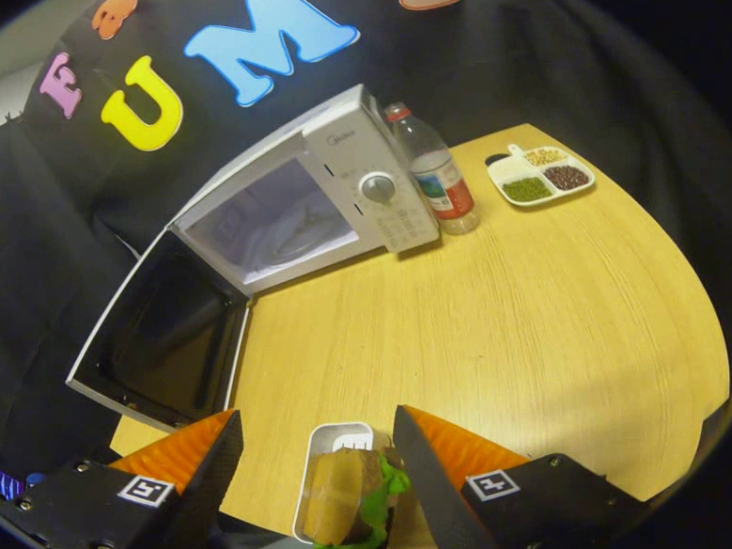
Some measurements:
Depth to the white container located at (339, 436), please. [meters]
It's about 0.288 m away.
Depth to the white divided tray located at (540, 174), please. [meters]
It's about 0.411 m away.
Depth to the white microwave located at (356, 178), please. [meters]
It's about 0.353 m away.
Depth to the worktop located at (459, 319), please. [meters]
It's about 0.335 m away.
Depth to point (300, 290), please. [meters]
It's about 0.518 m away.
